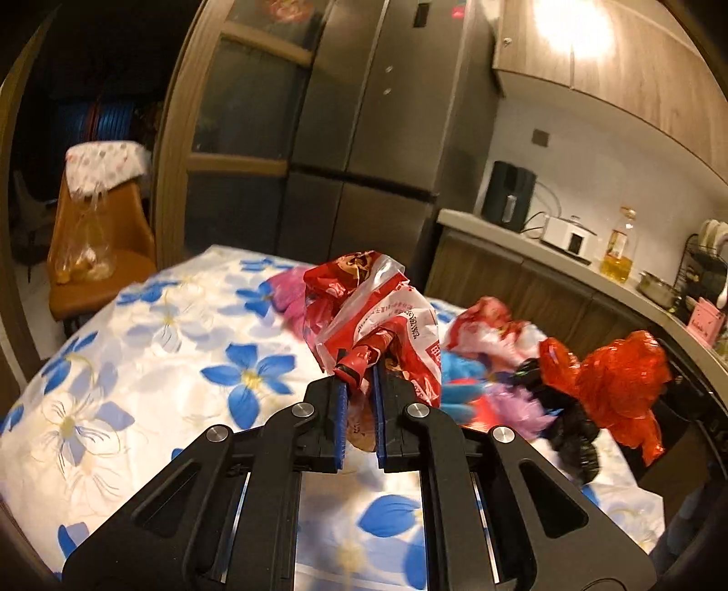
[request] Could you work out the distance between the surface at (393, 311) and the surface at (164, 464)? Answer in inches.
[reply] 7.4 inches
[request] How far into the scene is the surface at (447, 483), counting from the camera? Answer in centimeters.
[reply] 4.9 centimeters
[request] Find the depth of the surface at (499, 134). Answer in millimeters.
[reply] 1198 millimeters
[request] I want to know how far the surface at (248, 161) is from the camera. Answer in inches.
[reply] 41.5 inches
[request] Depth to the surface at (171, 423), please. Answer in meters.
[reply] 0.161 meters
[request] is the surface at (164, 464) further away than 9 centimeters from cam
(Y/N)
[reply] Y
